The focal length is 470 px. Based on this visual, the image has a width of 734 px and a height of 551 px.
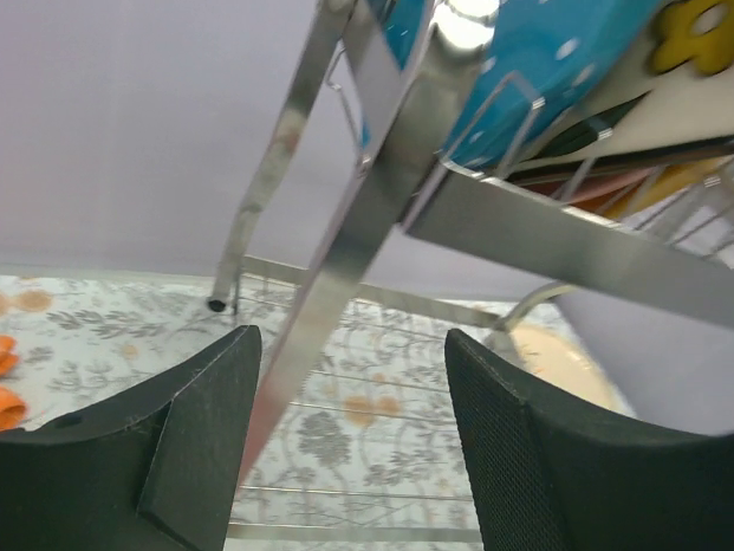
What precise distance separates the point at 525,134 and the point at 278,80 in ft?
1.094

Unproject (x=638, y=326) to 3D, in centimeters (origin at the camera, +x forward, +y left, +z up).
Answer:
(80.2, -46.7, -8.8)

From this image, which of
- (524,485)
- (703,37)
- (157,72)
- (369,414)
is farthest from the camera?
(369,414)

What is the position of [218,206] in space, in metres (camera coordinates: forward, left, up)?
(0.520, 0.168, 0.078)

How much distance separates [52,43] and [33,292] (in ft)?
0.774

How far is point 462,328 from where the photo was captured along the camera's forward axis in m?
0.690

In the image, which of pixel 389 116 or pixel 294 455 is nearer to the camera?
pixel 389 116

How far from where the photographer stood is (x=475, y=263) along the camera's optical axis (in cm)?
76.1

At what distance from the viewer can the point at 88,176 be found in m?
0.445

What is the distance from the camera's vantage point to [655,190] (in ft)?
0.678

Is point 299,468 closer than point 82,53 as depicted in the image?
No

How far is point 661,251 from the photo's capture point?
0.182 meters

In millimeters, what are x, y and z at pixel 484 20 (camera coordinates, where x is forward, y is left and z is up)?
(132, -33, 72)

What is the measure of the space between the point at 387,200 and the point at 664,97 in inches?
4.21

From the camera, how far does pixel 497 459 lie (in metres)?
0.094

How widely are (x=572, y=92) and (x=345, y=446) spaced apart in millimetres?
410

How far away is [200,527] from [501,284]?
786 mm

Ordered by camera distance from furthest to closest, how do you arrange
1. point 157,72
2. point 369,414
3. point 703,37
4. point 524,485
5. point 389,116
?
point 369,414 → point 157,72 → point 703,37 → point 389,116 → point 524,485

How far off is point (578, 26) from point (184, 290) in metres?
0.484

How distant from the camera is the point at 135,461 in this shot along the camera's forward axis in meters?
0.067

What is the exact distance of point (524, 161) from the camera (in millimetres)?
194

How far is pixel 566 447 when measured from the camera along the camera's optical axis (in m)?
0.064

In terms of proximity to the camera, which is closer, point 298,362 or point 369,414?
point 298,362
